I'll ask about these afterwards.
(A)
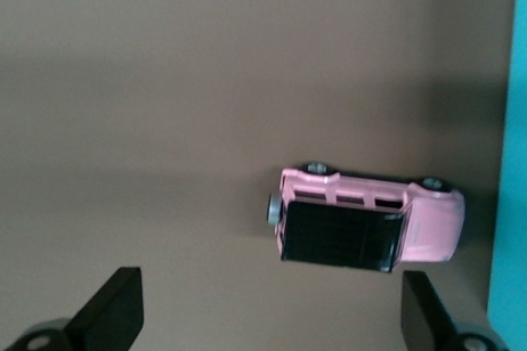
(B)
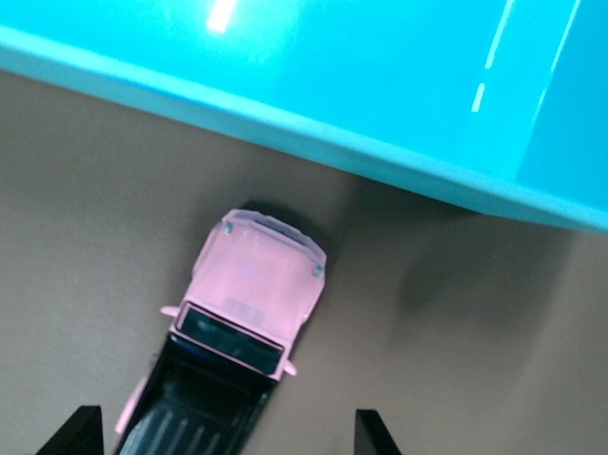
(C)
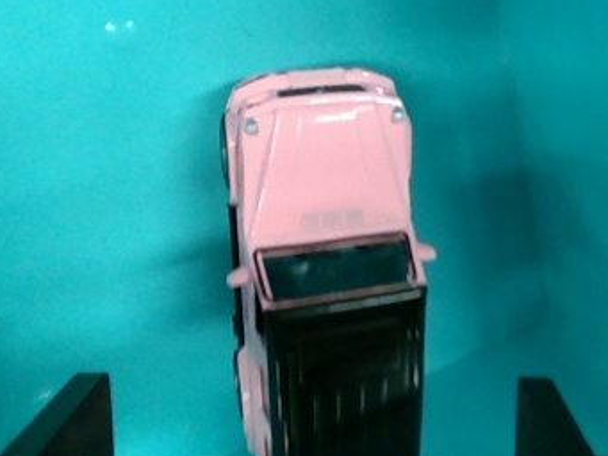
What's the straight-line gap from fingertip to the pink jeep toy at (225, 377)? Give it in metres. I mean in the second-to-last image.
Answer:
0.018 meters
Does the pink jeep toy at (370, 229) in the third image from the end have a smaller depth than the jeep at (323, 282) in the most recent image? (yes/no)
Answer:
No
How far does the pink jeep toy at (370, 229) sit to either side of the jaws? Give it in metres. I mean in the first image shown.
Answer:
Right 0.051 meters
